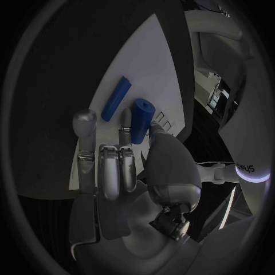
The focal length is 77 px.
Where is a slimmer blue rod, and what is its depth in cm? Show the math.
Position in the image: (117, 99)
Endpoints: (102, 119), (127, 79)
Size in the image = √((127 − 102)² + (119 − 79)²) = 47 px
Physical size ≈ 5.2 cm
Distance = focal length × physical size ÷ size in the image = 77 × 5.2 ÷ 47 = 8.5 cm
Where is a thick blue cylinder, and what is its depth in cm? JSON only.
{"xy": [139, 120], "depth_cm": 10.9}
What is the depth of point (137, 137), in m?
0.124
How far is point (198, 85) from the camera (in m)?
0.906
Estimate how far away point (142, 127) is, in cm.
11.4
